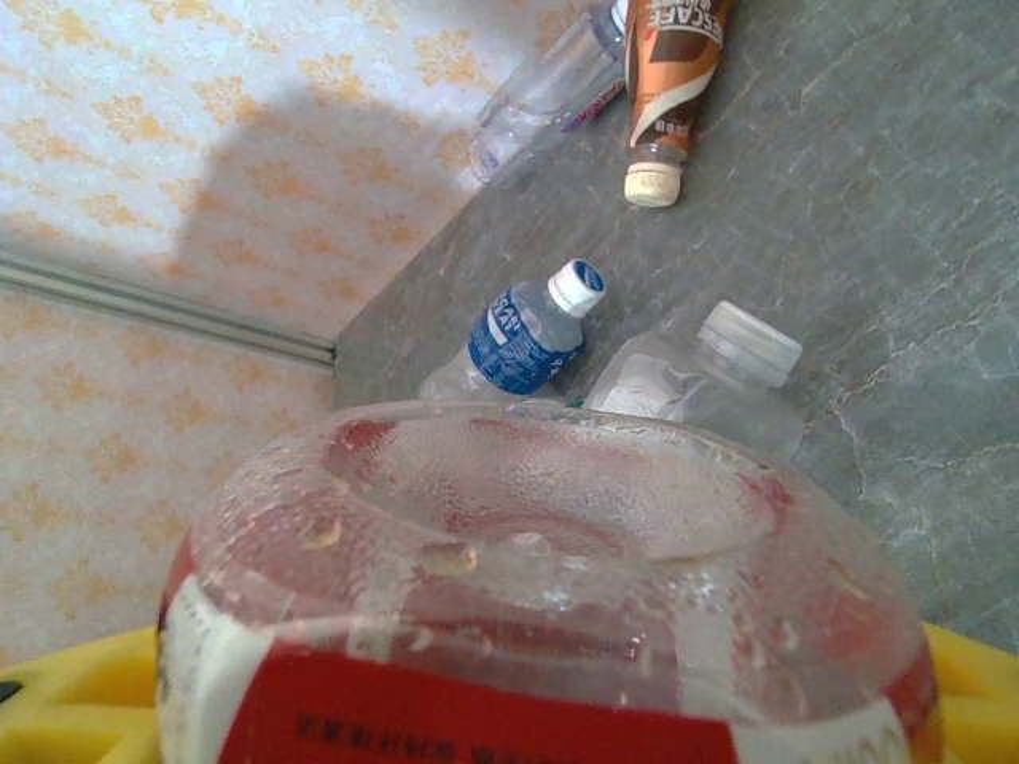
Longest visible extent of the white cap located at [755, 346]?
[A] 0.009 meters
[B] 0.038 meters
[C] 0.019 meters
[D] 0.080 meters
Answer: B
